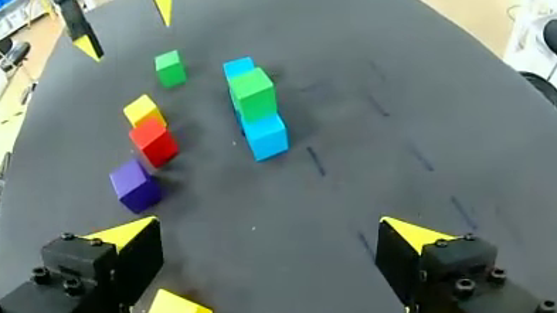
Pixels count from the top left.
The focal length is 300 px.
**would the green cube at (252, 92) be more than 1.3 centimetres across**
yes

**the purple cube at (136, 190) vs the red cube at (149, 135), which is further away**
the red cube

